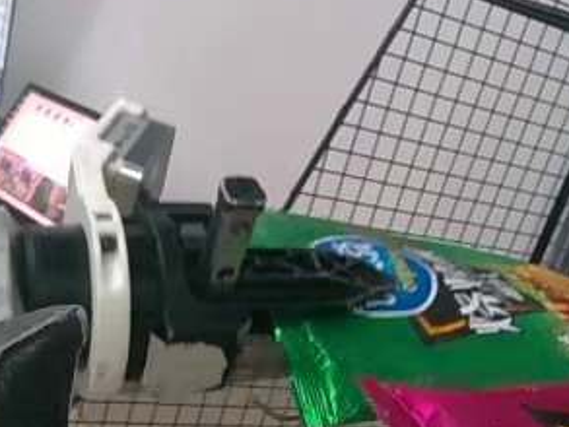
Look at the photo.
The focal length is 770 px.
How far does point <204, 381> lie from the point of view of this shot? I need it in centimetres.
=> 24.6 centimetres
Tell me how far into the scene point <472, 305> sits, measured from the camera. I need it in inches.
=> 11.3 inches
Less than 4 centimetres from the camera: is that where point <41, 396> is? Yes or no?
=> No
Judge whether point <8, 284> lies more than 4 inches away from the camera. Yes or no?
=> Yes
